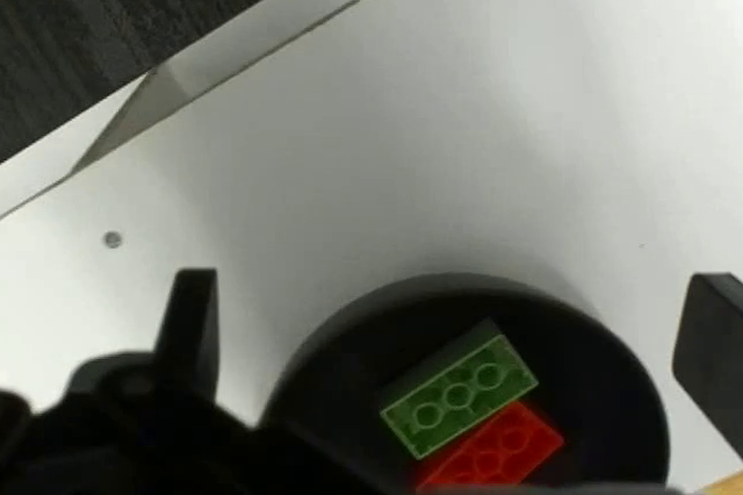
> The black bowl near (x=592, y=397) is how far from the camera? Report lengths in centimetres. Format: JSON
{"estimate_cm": 37.0}
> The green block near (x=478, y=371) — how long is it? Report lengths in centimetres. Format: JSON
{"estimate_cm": 6.6}
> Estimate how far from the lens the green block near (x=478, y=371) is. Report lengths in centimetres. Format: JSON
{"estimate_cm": 38.1}
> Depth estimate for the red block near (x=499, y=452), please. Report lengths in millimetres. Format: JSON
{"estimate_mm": 399}
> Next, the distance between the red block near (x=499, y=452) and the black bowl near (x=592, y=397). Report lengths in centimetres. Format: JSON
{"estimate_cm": 5.3}
